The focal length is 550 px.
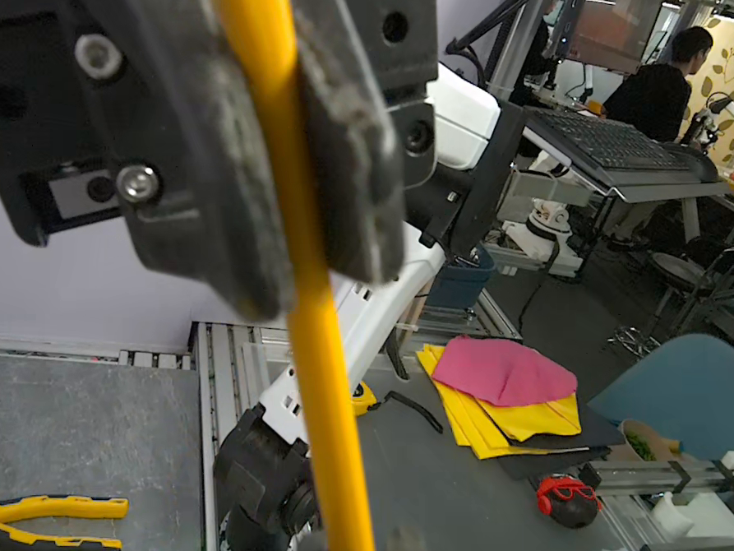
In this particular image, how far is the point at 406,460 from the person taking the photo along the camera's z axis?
0.688 meters

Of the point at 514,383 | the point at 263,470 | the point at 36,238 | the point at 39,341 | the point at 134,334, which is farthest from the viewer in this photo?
the point at 514,383

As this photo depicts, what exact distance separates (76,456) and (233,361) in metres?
0.222

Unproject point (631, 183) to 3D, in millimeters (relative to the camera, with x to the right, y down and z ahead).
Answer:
(289, -95, 614)

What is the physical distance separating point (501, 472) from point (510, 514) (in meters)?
0.061

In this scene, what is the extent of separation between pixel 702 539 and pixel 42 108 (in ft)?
2.774

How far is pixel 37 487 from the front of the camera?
511 millimetres

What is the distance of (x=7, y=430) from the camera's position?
545 mm

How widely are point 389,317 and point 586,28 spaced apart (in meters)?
0.309

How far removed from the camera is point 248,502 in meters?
0.446

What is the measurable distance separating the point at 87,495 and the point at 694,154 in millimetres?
883

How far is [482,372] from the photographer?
85.0 centimetres

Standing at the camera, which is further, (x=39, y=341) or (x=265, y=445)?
(x=39, y=341)

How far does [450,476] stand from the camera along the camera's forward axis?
692 millimetres

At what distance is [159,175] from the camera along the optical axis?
10.0 centimetres

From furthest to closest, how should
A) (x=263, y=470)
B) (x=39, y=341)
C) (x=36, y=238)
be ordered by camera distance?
1. (x=39, y=341)
2. (x=263, y=470)
3. (x=36, y=238)

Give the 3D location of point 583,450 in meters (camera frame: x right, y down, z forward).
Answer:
(0.302, 0.226, 0.798)

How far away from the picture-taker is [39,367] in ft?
2.035

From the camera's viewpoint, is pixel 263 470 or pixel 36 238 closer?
pixel 36 238

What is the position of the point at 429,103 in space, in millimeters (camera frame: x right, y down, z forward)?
(14, -38, 128)

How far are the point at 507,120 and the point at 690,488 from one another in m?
0.620

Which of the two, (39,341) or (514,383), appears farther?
(514,383)

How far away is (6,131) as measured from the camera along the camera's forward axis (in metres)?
0.104
